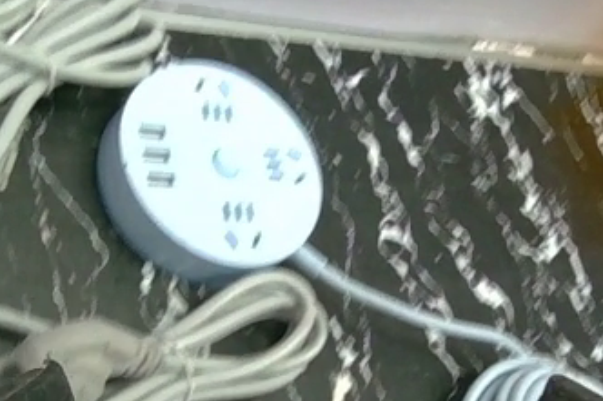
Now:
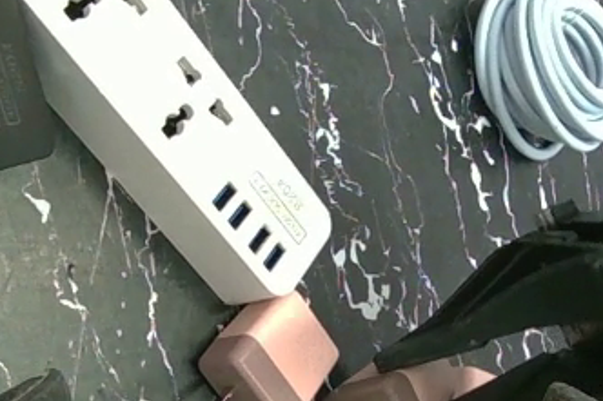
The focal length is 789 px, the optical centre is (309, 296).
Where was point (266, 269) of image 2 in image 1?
out of view
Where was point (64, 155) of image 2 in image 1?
out of view
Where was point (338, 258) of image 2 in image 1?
out of view
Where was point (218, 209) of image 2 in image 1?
out of view
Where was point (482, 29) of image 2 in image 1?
out of view
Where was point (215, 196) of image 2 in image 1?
out of view
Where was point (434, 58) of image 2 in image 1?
out of view
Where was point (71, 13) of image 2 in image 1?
out of view
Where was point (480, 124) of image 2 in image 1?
out of view
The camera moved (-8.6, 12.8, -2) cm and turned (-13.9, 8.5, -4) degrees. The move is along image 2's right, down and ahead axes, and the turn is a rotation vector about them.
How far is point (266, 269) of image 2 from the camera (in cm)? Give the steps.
Same point in image 1: out of view, so can't triangulate
Estimated depth ≈ 30.2 cm
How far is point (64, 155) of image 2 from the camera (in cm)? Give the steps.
Same point in image 1: out of view, so can't triangulate
Estimated depth ≈ 28.2 cm
